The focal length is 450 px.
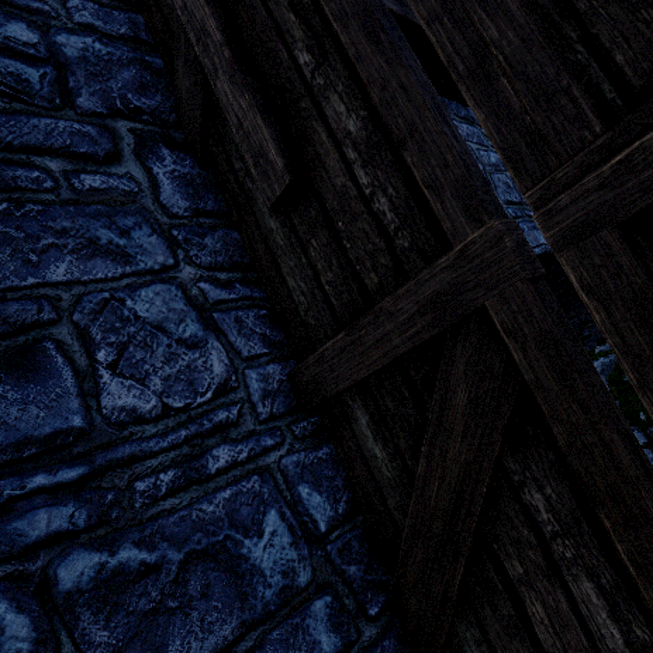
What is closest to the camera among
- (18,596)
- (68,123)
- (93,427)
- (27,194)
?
(18,596)

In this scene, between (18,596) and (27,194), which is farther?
(27,194)

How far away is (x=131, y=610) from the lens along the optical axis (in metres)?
1.57

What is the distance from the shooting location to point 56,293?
191 cm

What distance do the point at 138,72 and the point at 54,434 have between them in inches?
83.9

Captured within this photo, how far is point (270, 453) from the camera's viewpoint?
210cm

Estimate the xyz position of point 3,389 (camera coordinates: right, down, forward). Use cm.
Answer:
(-111, 22, 167)

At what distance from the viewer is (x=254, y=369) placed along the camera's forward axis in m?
2.25

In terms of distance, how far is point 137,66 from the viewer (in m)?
2.75

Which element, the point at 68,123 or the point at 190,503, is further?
the point at 68,123

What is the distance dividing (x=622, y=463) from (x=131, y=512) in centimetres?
165

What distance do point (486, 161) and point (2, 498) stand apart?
5579 millimetres

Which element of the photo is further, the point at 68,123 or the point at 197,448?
the point at 68,123

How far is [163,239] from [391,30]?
139 centimetres

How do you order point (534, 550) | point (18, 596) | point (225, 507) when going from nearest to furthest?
point (18, 596) → point (534, 550) → point (225, 507)

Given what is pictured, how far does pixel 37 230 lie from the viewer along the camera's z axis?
1987 mm

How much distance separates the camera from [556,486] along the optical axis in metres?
1.46

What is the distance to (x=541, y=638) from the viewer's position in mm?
1595

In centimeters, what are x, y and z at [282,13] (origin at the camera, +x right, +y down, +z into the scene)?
(-19, -140, 206)

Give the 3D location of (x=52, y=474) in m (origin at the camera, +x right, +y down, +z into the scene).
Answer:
(-0.92, 0.51, 1.63)

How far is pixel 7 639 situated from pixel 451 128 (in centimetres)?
210

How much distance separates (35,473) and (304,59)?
6.31 ft

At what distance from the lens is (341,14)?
1703 millimetres
